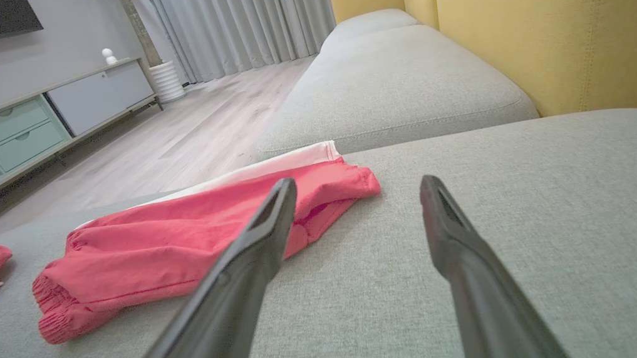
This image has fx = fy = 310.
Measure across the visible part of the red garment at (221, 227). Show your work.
Actual size ≈ 29.9 cm
Edges: (35, 297), (370, 171)
Size in pixels = √((370 - 35)² + (297 - 171)²) = 358 px
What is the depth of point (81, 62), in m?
2.44
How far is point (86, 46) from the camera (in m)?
2.50
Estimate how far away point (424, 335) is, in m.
0.18
